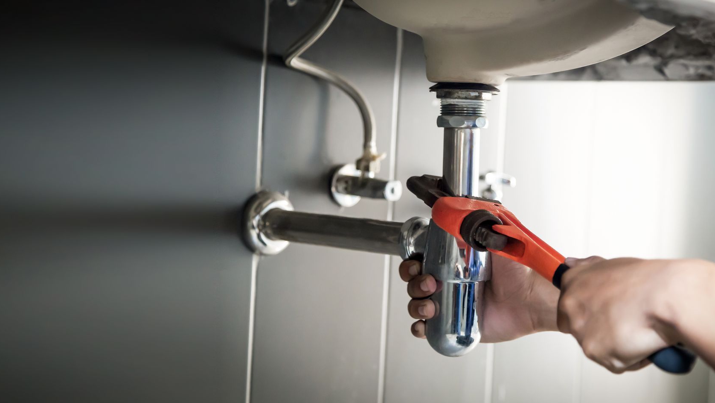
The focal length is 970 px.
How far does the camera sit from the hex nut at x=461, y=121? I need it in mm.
That's 844 millimeters.

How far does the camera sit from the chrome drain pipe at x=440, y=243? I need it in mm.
That's 807 millimeters.

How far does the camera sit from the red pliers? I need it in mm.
That's 719 millimeters.

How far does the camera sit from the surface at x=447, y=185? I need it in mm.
That's 848 millimeters.

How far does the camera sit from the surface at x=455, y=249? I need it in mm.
That's 800 millimeters.

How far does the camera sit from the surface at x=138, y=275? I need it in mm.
That's 981 millimeters.

